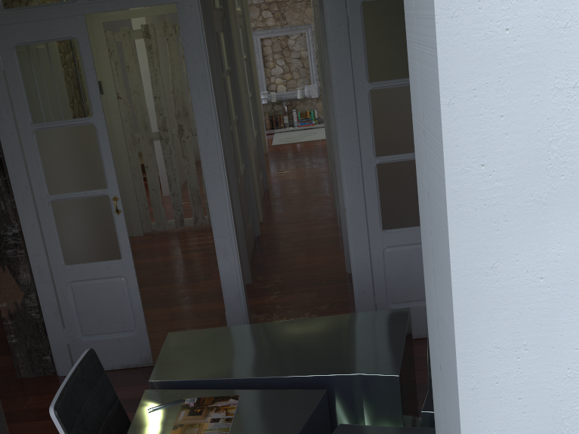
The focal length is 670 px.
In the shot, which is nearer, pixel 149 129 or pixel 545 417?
pixel 545 417

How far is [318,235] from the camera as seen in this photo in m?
6.34

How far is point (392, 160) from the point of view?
3.87m

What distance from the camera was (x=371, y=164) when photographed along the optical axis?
3.88 metres

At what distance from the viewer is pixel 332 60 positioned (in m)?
3.71

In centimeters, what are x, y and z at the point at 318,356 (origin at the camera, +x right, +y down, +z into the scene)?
(12, 58, 282)

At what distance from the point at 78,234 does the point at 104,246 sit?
0.17m

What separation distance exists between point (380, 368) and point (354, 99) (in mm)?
1668

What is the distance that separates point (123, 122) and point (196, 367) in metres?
4.35

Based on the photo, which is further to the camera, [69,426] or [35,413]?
[35,413]

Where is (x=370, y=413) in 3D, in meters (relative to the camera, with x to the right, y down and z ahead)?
(0.32, 0.78, 2.69)

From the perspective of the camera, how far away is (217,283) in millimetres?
5496

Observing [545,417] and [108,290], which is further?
[108,290]

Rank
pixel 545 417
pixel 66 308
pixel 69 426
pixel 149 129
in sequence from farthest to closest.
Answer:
1. pixel 149 129
2. pixel 66 308
3. pixel 69 426
4. pixel 545 417

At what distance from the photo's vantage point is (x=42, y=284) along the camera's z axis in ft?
13.5

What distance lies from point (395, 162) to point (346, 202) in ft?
1.21

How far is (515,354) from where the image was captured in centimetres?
103

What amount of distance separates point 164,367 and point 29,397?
167 cm

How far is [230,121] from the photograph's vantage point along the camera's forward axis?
5.57 meters

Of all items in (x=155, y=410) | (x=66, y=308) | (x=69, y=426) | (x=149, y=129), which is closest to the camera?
(x=69, y=426)

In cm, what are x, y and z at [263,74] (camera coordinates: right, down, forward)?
(-46, -256, 1195)

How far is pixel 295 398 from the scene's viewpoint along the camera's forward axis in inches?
100

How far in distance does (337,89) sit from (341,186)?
1.49 m
